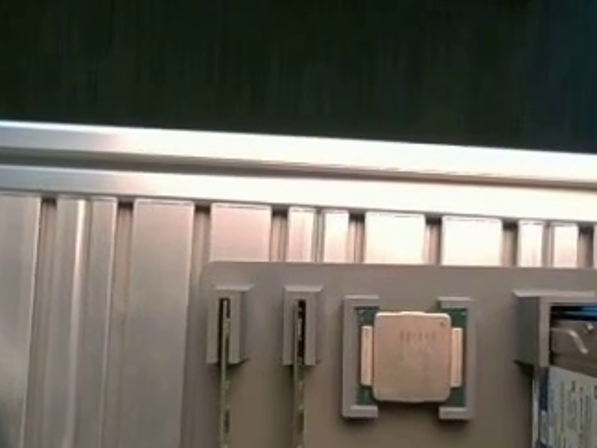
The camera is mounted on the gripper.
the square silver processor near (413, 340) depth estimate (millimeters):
353
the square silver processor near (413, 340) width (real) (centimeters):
4
